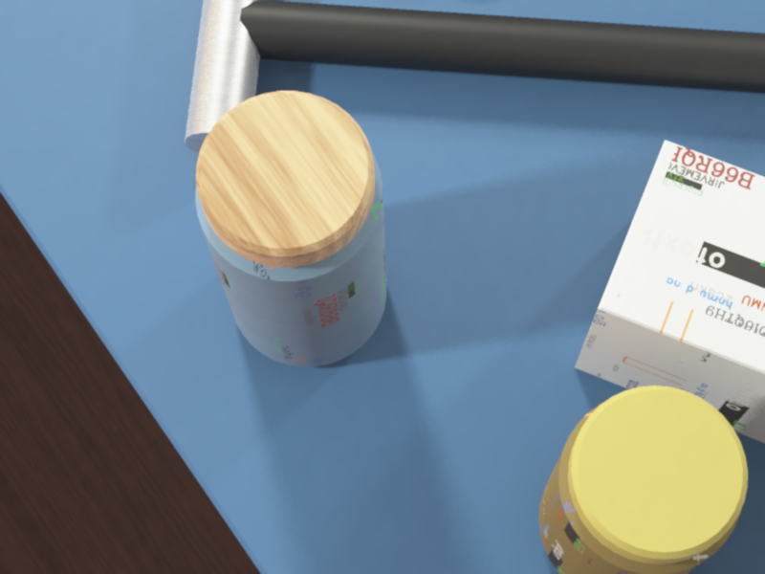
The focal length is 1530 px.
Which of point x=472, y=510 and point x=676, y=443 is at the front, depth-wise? Point x=676, y=443.
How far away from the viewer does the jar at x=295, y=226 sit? Approximately 49.4 centimeters.
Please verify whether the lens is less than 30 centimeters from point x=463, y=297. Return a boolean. False
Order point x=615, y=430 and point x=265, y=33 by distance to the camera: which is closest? Point x=615, y=430.
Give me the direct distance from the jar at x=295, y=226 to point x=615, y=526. Approximately 14.1 centimeters.
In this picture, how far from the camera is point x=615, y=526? Approximately 49.1 centimeters.
